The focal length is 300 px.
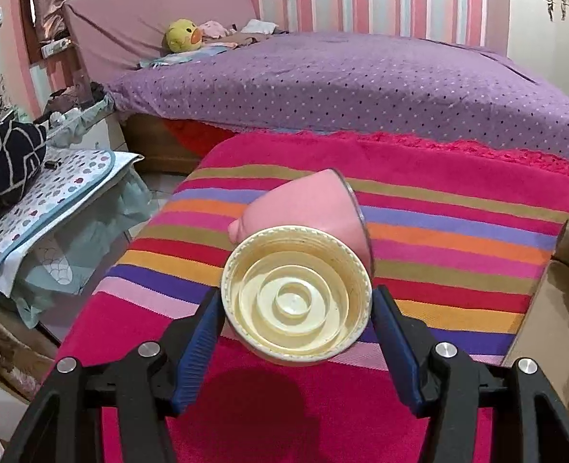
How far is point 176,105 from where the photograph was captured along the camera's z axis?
3.323ft

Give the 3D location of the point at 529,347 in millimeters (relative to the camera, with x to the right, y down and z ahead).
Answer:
(164, 81, 138)

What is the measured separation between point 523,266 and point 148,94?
1.254 metres

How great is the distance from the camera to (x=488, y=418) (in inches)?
4.51

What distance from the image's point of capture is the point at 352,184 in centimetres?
27.2

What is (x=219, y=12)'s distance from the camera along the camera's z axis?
1830 millimetres

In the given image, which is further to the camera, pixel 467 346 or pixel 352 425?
pixel 467 346

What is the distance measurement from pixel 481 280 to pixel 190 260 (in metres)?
0.226

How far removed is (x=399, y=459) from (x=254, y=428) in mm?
79

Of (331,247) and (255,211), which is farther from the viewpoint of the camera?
(255,211)

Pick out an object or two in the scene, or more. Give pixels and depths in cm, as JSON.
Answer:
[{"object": "purple bed", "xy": [368, 94], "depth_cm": 77.9}, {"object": "striped blanket", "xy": [440, 249], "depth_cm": 21.3}, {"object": "round cream plastic lid", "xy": [296, 302], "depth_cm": 11.7}, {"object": "pink mug", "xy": [310, 211], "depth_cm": 15.9}]

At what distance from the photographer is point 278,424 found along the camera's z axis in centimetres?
13.5

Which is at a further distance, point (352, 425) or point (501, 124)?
point (501, 124)

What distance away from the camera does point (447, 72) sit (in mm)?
792

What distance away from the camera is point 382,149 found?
0.300 meters

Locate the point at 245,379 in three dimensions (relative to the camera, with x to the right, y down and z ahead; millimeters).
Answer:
(-23, 86, 156)

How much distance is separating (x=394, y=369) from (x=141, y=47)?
1.788 metres

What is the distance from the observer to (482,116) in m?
0.685
